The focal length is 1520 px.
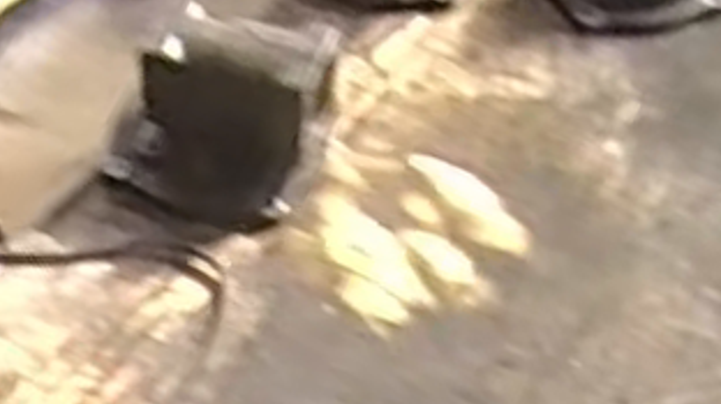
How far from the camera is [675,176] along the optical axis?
114.0cm

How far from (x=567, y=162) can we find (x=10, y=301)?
1.371 feet

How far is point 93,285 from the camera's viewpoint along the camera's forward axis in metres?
1.044

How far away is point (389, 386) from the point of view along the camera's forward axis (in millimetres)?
989

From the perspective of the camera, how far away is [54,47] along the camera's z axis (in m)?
1.457

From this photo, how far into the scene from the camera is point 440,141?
3.801ft

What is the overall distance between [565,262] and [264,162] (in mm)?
224

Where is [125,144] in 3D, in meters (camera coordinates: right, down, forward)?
(-0.170, -0.042, 1.114)

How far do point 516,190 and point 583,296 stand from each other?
0.110 m

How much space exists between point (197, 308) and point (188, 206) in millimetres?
86

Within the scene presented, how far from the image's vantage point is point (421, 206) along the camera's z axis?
1106mm

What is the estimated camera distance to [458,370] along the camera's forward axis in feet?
3.282

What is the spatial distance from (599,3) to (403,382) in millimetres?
440

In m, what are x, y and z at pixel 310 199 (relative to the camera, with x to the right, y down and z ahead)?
(-0.036, -0.002, 1.107)

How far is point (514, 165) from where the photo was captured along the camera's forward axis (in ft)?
3.747

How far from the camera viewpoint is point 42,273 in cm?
105.0

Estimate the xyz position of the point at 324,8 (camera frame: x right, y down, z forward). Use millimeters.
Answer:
(-29, -162, 1270)

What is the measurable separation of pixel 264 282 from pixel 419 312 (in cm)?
10.8
